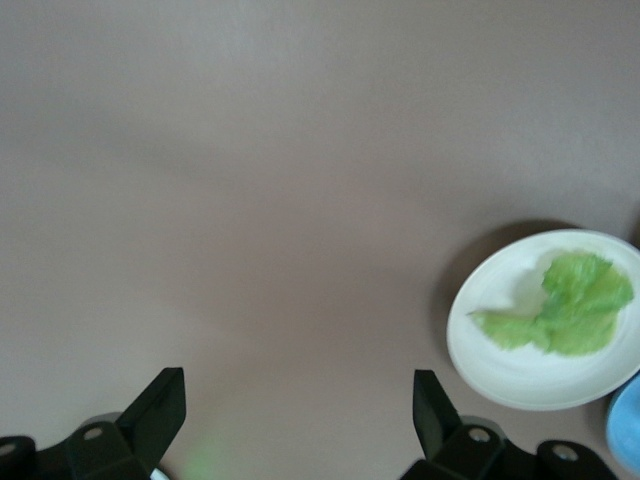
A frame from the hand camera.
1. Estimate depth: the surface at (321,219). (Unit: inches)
Around 17.3in.
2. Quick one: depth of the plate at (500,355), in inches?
Roughly 18.2in from the viewpoint.
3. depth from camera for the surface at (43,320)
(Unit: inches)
About 20.7in from the camera.
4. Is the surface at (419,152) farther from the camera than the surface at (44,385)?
no
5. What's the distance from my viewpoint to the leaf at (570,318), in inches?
17.2in.
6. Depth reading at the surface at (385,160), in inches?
It's 16.2in away.
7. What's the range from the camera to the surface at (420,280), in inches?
I'd estimate 17.9in.
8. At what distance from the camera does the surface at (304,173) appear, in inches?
16.7in, roughly.
